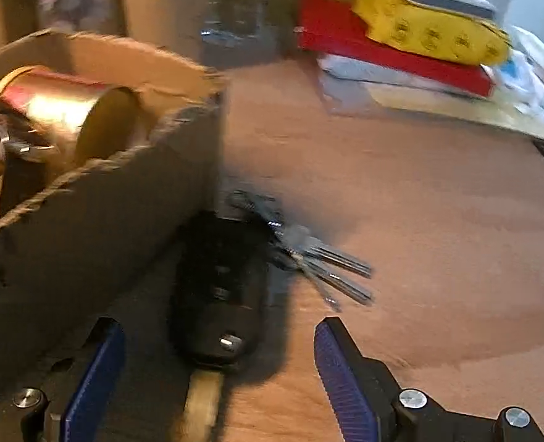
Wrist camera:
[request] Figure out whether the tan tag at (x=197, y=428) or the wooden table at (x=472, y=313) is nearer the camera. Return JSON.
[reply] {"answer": "tan tag"}
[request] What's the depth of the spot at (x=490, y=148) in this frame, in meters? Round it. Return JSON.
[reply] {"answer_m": 0.27}
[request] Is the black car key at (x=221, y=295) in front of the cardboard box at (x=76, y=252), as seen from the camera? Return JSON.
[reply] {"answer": false}
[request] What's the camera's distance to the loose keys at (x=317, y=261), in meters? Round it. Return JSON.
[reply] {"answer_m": 0.17}
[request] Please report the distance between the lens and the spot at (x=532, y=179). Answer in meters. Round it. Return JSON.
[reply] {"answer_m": 0.25}
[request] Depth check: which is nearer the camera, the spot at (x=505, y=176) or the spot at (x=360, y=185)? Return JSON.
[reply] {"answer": "spot at (x=360, y=185)"}
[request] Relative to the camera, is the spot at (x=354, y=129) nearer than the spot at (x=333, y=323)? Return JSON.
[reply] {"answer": false}
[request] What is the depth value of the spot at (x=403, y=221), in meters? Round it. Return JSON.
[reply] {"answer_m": 0.20}
